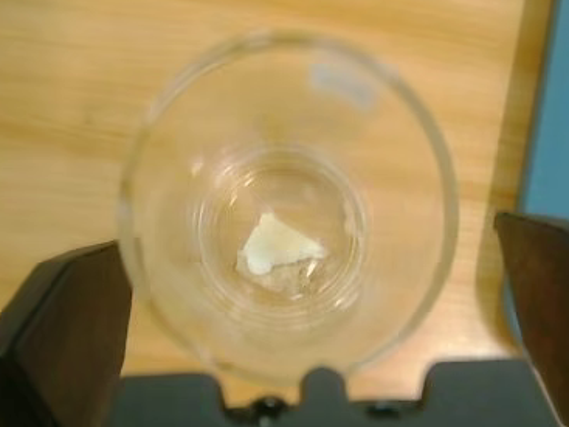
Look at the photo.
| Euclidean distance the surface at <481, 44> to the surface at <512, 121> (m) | 0.03 |
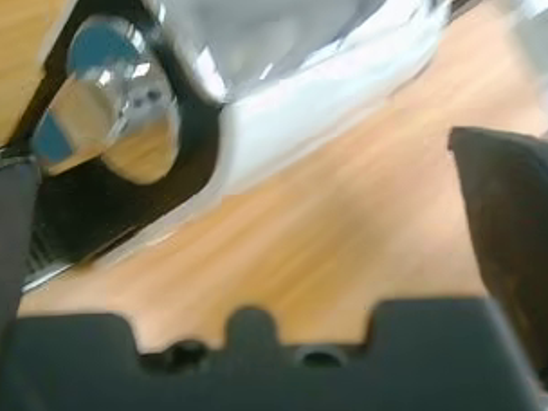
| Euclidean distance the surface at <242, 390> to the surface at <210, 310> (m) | 0.36 |
